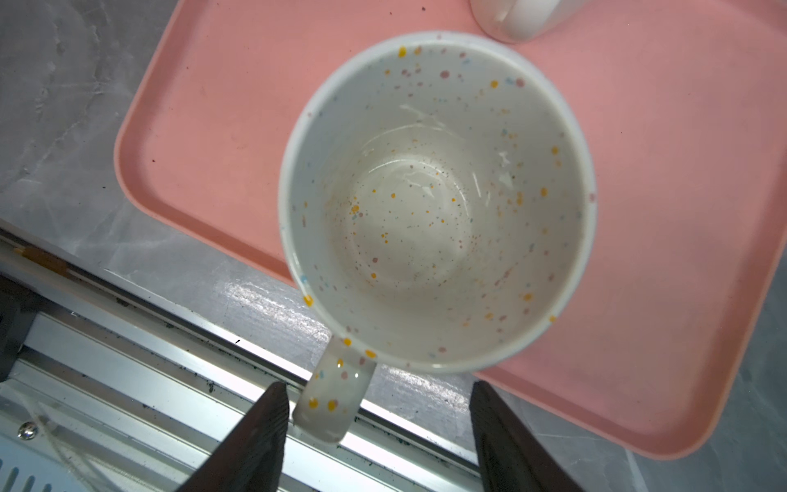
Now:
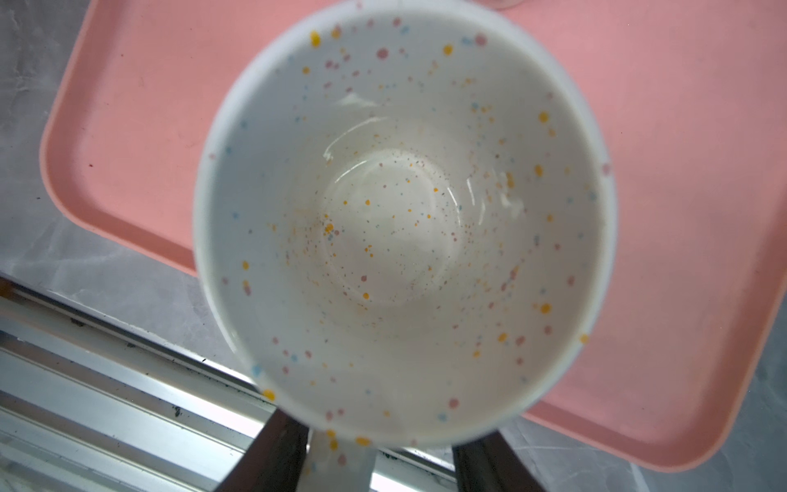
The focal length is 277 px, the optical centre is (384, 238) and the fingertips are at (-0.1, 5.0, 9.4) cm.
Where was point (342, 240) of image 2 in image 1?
[364, 222]
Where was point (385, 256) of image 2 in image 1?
[398, 245]
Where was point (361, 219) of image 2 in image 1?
[384, 209]
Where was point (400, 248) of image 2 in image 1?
[412, 241]
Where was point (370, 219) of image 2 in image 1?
[392, 210]
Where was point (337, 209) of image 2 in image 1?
[365, 195]
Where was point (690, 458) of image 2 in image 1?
[681, 448]
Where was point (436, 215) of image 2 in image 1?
[449, 222]
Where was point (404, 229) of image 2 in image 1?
[419, 227]
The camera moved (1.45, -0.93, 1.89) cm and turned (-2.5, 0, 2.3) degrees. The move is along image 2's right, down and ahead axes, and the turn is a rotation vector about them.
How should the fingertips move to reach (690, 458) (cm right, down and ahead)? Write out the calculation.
Same point in image 1: (681, 448)
Lens distortion: small
Corrected for the turn = (681, 448) rotated by (2.5, 0, -2.3) degrees = (680, 418)
Parallax in y = 418 - 458 = -40 px
Pixels from centre = 418 - 238 = 180 px
Depth = (focal length × move down - pixels from centre × move ahead) / parallax = (277 × (-0.93) - 180 × 1.89) / (-40) = (-257.61 - 340.2) / (-40) = -597.81 / (-40) = 14.9 cm
Right of the camera ≈ 16.5 cm
Down from the camera ≈ 11.1 cm
From the fingertips = (right, down, depth) - fingertips = (16.5, 11.1, 14.9) - (-0.1, 5.0, 9.4) = (16.6, 6.1, 5.5) cm
Between the fingers? no
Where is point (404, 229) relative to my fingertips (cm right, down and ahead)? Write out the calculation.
Same point in image 1: (419, 227)
Lens distortion: small
Corrected for the turn = (419, 227) rotated by (2.5, 0, -2.3) degrees = (418, 213)
Parallax in y = 213 - 229 = -16 px
Pixels from centre = 213 - 238 = -25 px
Depth = (focal length × move down - pixels from centre × move ahead) / parallax = (277 × (-0.93) - (-25) × 1.89) / (-16) = (-257.61 - (-47.25)) / (-16) = -210.36 / (-16) = 13.1 cm
Right of the camera = (x - centre x) × depth / focal length = (404 - 384) × 13.1 / 277 = 0.9 cm
Down from the camera = (y - centre y) × depth / focal length = (229 - 238) × 13.1 / 277 = -0.4 cm
From the fingertips = (right, down, depth) - fingertips = (0.9, -0.4, 13.1) - (-0.1, 5.0, 9.4) = (1.0, -5.4, 3.7) cm
Between the fingers? no
